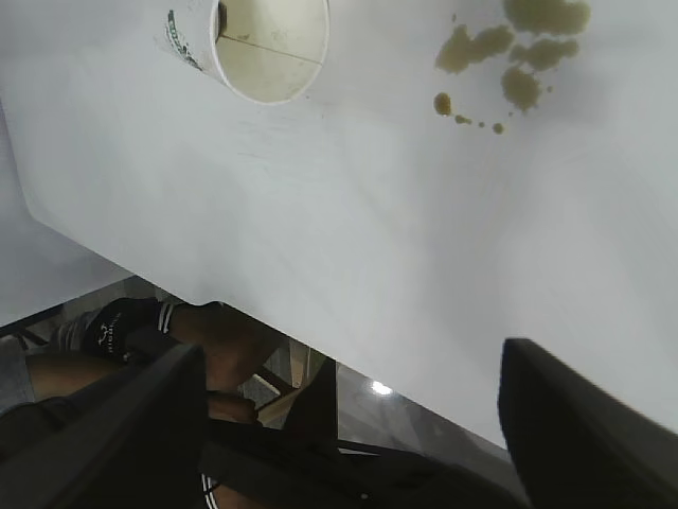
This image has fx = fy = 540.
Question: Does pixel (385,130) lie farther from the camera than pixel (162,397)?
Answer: Yes.

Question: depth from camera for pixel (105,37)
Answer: 19.2 inches.

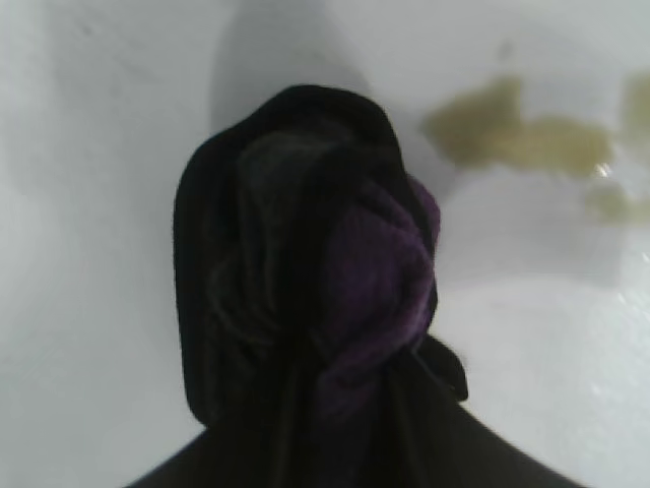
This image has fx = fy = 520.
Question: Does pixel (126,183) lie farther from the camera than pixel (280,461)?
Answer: Yes.

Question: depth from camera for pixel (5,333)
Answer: 7.3 inches.

